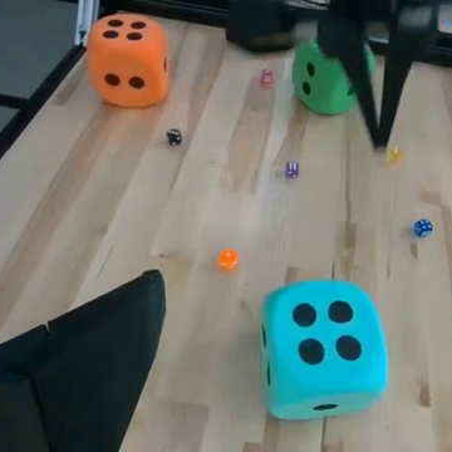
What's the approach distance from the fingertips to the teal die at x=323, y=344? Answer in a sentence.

Only counting the approach direction, the teal die at x=323, y=344 is forward of the fingertip plane by 12.7 centimetres.

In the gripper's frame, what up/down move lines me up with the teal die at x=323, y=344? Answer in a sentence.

The up/down offset of the teal die at x=323, y=344 from the tool axis, in the gripper's frame, is 11.1 centimetres down.

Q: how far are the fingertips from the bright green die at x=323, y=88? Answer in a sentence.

The separation between the fingertips and the bright green die at x=323, y=88 measures 44.1 centimetres.

